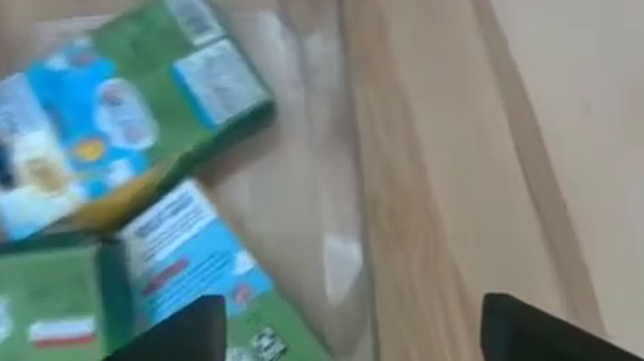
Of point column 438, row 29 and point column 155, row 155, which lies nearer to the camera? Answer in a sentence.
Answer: Out of point column 438, row 29 and point column 155, row 155, closest to the camera is point column 155, row 155.
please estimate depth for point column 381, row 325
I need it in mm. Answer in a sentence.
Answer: Relative to the camera, point column 381, row 325 sits at a depth of 265 millimetres.
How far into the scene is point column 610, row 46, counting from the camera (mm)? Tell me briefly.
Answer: The depth of point column 610, row 46 is 297 millimetres.
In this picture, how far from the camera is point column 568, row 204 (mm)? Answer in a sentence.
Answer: Point column 568, row 204 has a depth from the camera of 280 millimetres.
